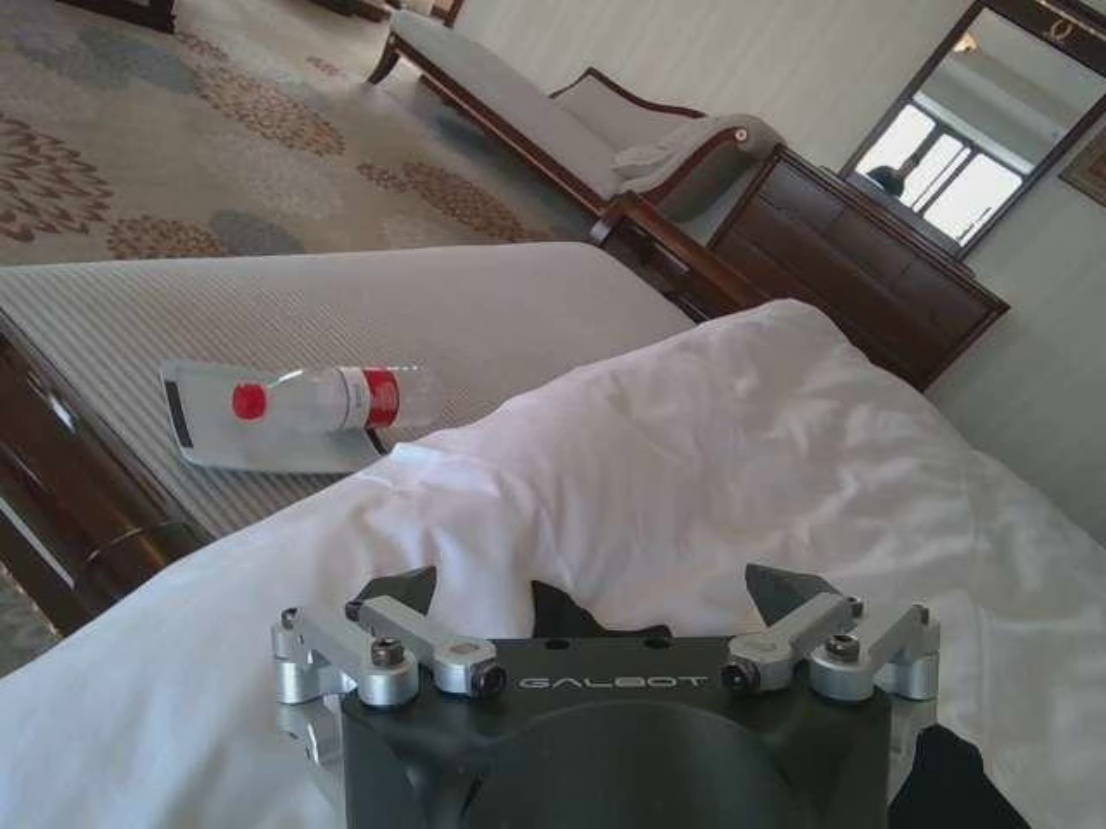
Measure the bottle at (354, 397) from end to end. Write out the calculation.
Physical size ≈ 21.2 cm
Endpoints: (232, 405), (439, 393)
Size in pixels = √((439 − 232)² + (405 − 393)²) = 207 px
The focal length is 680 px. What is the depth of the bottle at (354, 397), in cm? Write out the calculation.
Depth = focal length × physical size ÷ size in pixels = 680 × 21.2 ÷ 207 = 69.6 cm
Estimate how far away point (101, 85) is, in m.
1.929
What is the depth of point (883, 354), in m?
2.919
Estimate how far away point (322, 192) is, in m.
2.175
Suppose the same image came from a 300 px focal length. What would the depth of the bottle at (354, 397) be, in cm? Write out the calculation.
Depth = focal length × physical size ÷ size in pixels = 300 × 21.2 ÷ 207 = 30.7 cm
